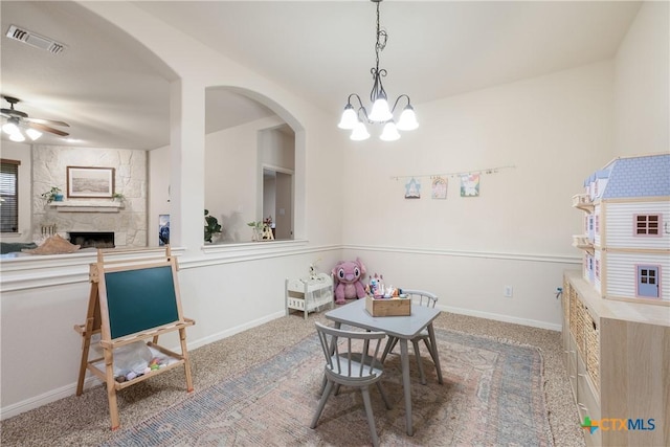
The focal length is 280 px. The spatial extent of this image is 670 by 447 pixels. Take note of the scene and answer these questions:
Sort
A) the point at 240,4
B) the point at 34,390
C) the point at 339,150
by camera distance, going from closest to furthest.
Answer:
the point at 34,390
the point at 240,4
the point at 339,150

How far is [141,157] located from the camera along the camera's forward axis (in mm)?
6320

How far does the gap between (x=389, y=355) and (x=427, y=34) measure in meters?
2.74

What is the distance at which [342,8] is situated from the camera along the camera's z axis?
2.10 meters

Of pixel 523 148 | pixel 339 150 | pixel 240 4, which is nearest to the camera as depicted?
pixel 240 4

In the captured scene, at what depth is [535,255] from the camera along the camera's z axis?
307 cm

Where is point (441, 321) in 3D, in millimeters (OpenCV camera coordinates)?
(1228, 1137, 3268)

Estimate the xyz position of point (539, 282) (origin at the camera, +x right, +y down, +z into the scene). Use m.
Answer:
(2.22, 0.64, 3.07)

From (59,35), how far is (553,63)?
4471 millimetres

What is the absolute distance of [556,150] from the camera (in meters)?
2.97

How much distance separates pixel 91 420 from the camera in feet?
5.35

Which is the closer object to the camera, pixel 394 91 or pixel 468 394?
pixel 468 394

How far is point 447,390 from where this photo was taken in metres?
1.93

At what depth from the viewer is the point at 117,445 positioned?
57.1 inches

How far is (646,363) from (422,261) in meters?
2.71

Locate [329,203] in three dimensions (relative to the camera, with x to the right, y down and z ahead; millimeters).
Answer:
(-86, -298, 4238)

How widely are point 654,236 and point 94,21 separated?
355cm

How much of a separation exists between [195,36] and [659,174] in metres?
3.27

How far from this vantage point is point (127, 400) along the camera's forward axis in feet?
5.95

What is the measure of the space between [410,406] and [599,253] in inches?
51.2

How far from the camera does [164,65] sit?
2346mm

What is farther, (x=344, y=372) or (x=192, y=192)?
(x=192, y=192)

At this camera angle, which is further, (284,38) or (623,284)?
(284,38)
